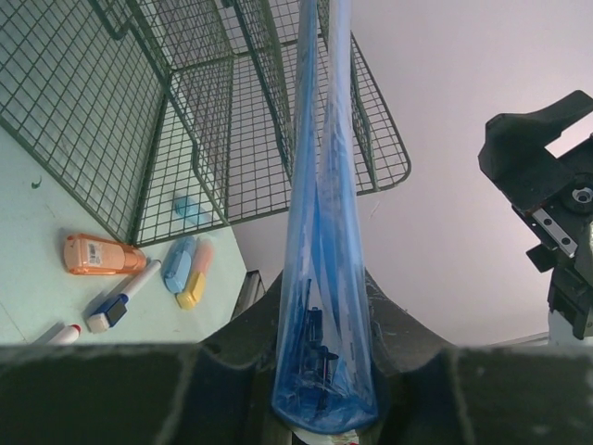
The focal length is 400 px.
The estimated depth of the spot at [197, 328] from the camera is 44.3 centimetres.
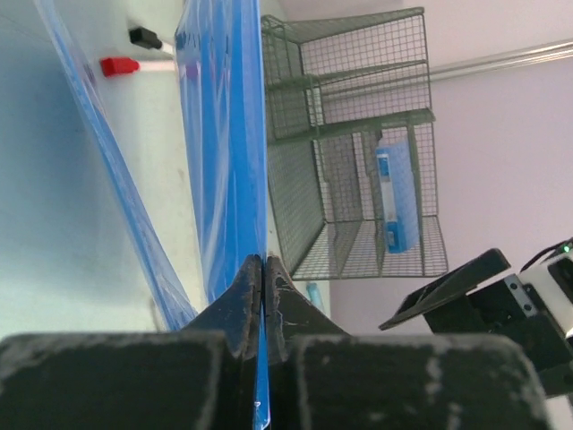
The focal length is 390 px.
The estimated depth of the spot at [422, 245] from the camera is 60.9 centimetres.
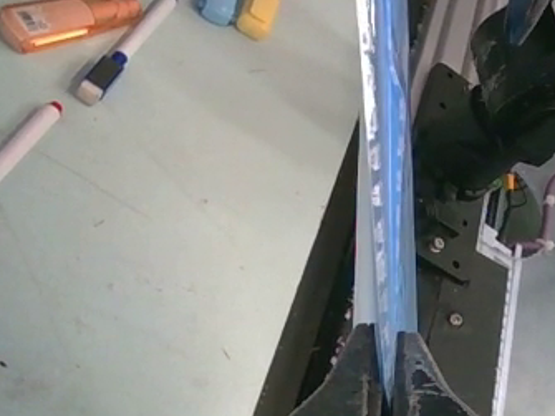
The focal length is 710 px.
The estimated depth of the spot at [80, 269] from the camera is 37.7 centimetres.
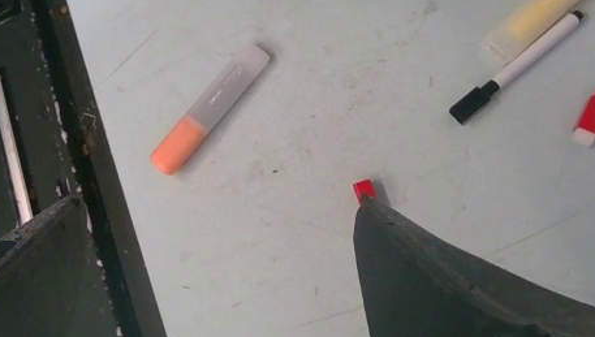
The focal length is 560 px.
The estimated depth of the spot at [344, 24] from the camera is 42.3 centimetres.
